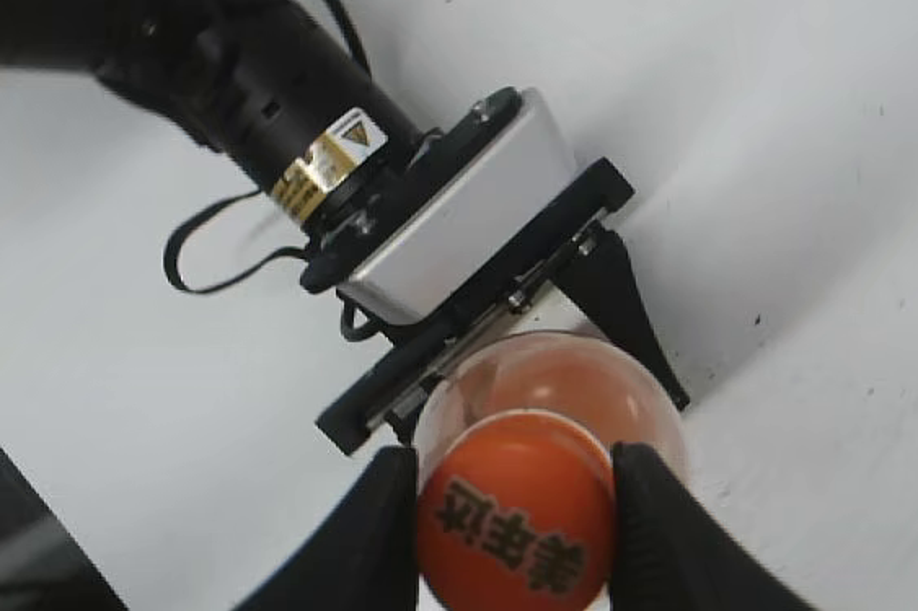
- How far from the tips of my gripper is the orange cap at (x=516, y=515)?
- 16 mm
